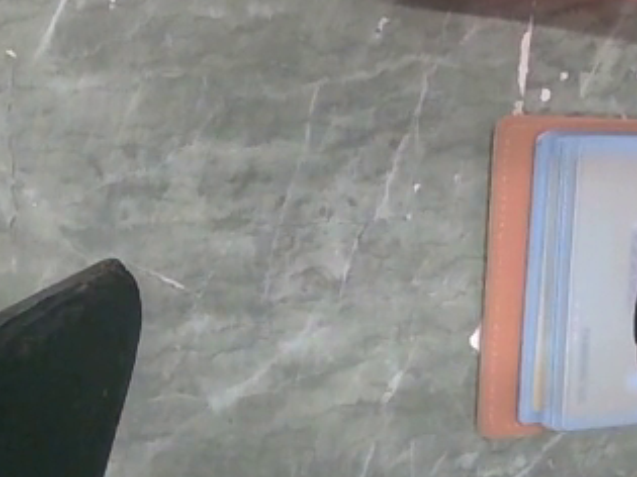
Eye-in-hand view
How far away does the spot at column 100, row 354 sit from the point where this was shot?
Roughly 13.8cm
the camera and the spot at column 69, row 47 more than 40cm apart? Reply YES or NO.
NO
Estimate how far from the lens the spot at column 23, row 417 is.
Roughly 11.2cm
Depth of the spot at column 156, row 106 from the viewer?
Roughly 24.7cm
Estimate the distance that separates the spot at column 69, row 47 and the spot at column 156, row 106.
Roughly 2.7cm
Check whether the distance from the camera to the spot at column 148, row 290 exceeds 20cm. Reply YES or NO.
YES
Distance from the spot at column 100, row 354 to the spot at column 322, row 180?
Roughly 13.2cm
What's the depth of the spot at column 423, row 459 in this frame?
Roughly 28.4cm
